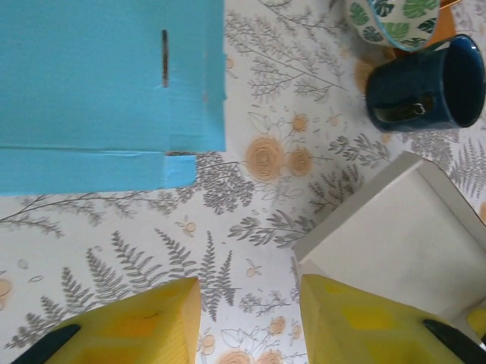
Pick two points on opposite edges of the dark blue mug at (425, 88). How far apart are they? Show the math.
Physical span ≈ 7.8 cm
Opposite edges: (422, 50), (429, 129)
Span in the image = sqrt((429 - 422)^2 + (129 - 50)^2) = 79 px
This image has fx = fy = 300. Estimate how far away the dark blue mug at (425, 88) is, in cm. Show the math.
Distance = focal length * physical span / span in the image = 300 * 7.8 / 79 = 29.6 cm
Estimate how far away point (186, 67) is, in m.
0.211
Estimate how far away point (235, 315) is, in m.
0.262
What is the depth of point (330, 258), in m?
0.271
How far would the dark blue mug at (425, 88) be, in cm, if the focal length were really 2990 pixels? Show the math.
Distance = focal length * physical span / span in the image = 2990 * 7.8 / 79 = 295.2 cm
